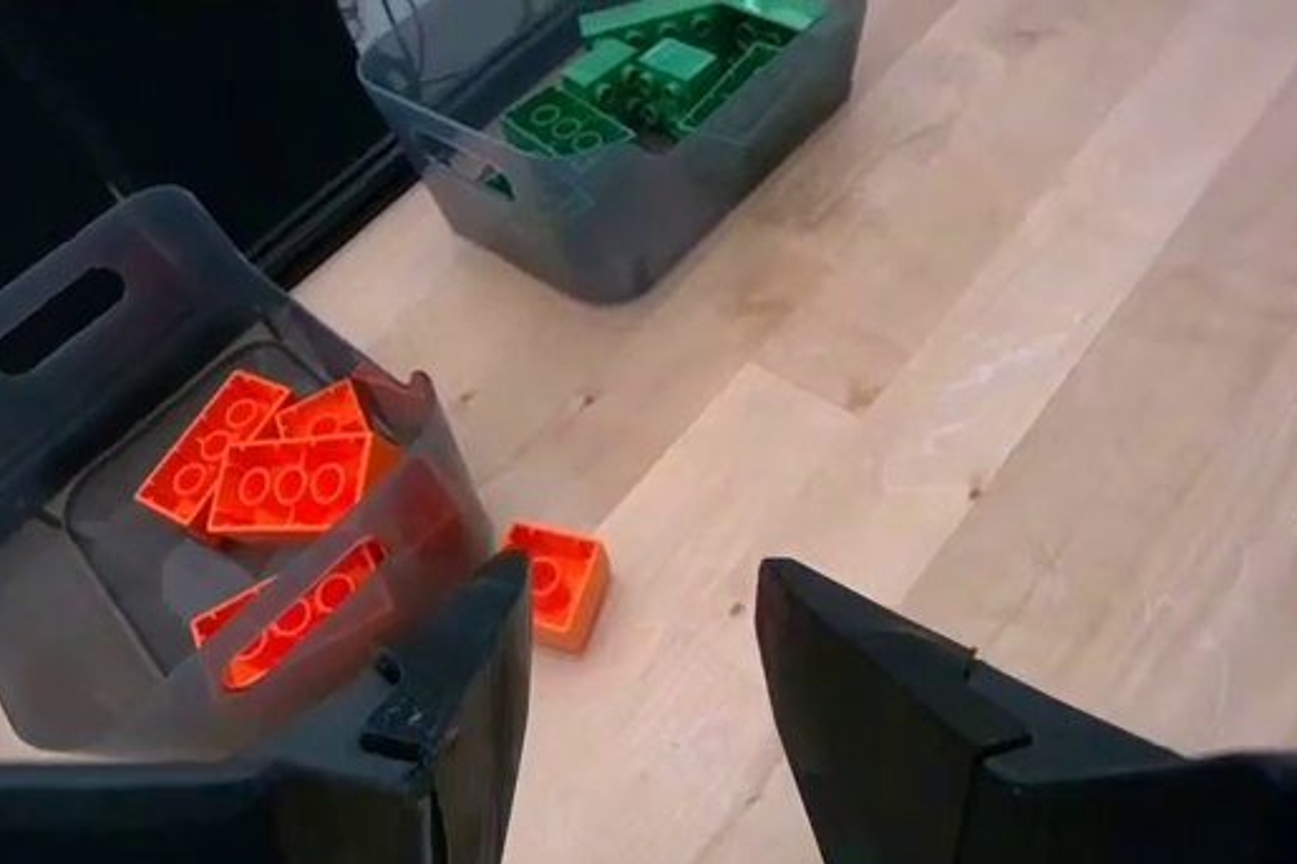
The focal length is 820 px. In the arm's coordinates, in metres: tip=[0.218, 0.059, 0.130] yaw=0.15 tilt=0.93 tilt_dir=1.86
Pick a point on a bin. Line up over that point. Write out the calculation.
Bin: at (31, 416)
Where the gripper would land: (700, 804)
Gap right in the image ≈ -0.253 m
Gap up in the image ≈ 0.151 m
Image right, in the arm's axes = (cos(yaw), sin(yaw)) = (cos(0.15), sin(0.15)) = (0.989, 0.149)
Image up, in the arm's axes = (-sin(yaw), cos(yaw)) = (-0.149, 0.989)
Move = gap right · image right + gap up · image up = -0.253 · (0.989, 0.149) + 0.151 · (-0.149, 0.989) = (-0.273, 0.112) m
Goal = tip + move = (0.218, 0.059) + (-0.273, 0.112) = (-0.055, 0.171) m
Distance to move = √((-0.273)² + 0.112²) = 0.295 m
Lined up before the move (within 0.02 m)? 0.295 ≥ 0.02, so no
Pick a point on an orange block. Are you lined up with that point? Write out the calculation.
Orange block: at (175, 492)
Where the gripper would land: (700, 804)
Gap right in the image ≈ -0.183 m
Gap up in the image ≈ 0.111 m
Image right, in the arm's axes = (cos(yaw), sin(yaw)) = (cos(0.15), sin(0.15)) = (0.989, 0.149)
Image up, in the arm's axes = (-sin(yaw), cos(yaw)) = (-0.149, 0.989)
Move = gap right · image right + gap up · image up = -0.183 · (0.989, 0.149) + 0.111 · (-0.149, 0.989) = (-0.198, 0.083) m
Goal = tip + move = (0.218, 0.059) + (-0.198, 0.083) = (0.020, 0.142) m
Distance to move = √((-0.198)² + 0.083²) = 0.215 m
Lined up (within 0.02 m)? 0.215 ≥ 0.02, so no
